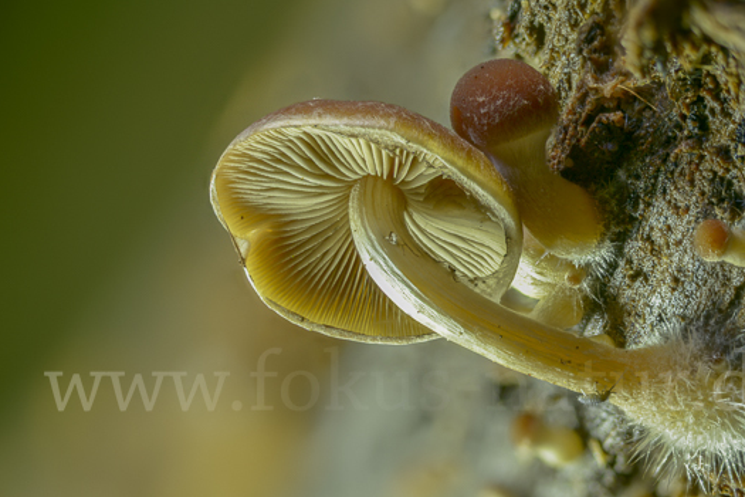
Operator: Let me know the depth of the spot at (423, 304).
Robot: 4.2 centimeters
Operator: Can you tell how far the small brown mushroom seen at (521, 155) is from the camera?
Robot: 4.4 centimeters
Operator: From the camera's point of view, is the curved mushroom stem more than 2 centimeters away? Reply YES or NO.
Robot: YES
